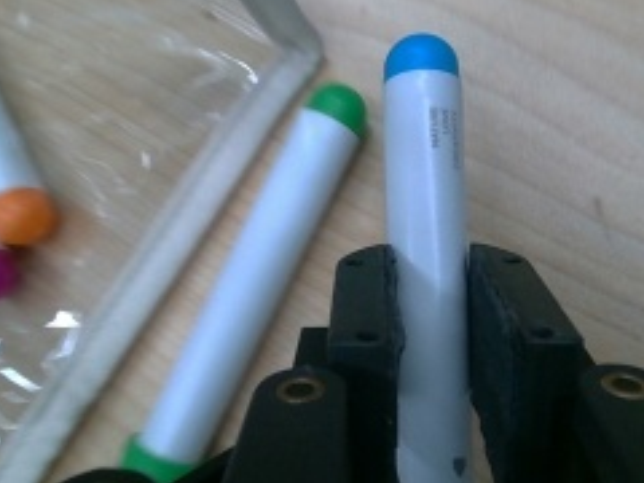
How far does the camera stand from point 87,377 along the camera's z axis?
14.2 centimetres

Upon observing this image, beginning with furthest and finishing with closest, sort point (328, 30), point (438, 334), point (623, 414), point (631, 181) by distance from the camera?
point (328, 30), point (631, 181), point (438, 334), point (623, 414)

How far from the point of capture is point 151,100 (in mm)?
161

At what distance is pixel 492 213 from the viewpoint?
0.432ft

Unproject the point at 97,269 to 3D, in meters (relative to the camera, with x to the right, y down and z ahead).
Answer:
(-0.056, 0.007, 0.154)

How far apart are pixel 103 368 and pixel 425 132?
95mm

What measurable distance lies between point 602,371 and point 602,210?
0.067 meters

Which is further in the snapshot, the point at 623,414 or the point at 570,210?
the point at 570,210

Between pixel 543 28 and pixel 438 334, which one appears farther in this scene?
pixel 543 28

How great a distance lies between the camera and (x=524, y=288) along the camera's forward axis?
0.081m

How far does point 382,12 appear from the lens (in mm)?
150

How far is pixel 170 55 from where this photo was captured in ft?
0.532

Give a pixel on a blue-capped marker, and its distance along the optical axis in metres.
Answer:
[427, 280], 0.093 metres

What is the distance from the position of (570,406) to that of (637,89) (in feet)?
0.298

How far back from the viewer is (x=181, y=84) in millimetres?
159

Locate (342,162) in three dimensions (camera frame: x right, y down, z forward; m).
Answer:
(0.005, -0.018, 0.133)

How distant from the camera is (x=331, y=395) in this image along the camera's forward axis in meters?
0.068

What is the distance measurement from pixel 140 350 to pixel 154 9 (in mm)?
93
